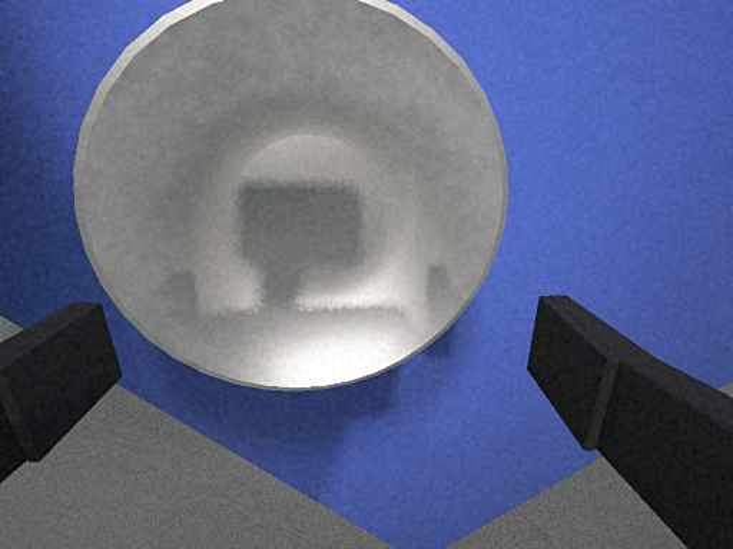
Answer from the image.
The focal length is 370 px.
The estimated depth of the surface at x=264, y=143 from the camera is 7.2 in.
The estimated depth of the surface at x=102, y=405 from the camera is 40.0 in.
The estimated depth of the surface at x=397, y=315 from the camera is 8.9 in.
The estimated depth of the bowl near x=291, y=189 from the camera is 7.7 in.
The estimated depth of the surface at x=79, y=433 from the camera is 41.2 in.
The estimated depth of the surface at x=461, y=485 from the camera is 14.5 in.
From the lens, the surface at x=118, y=139 is about 5.8 in away.
The surface at x=53, y=90 lies at roughly 6.3 in from the camera.
